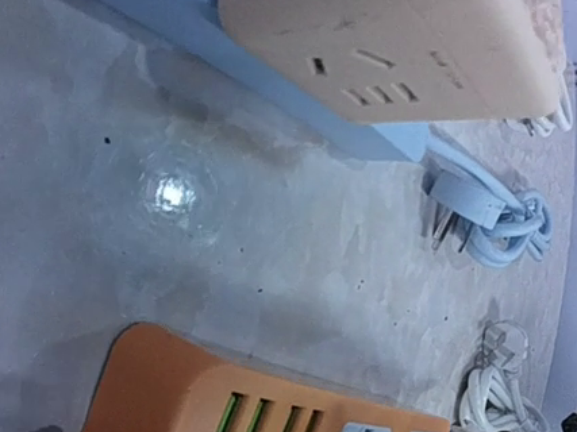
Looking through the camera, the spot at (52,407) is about 0.097 meters away.
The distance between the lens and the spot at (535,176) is 0.402 meters.
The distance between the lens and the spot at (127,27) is 0.107 meters.
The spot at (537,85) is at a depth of 0.081 meters.
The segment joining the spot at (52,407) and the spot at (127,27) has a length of 0.094 meters.
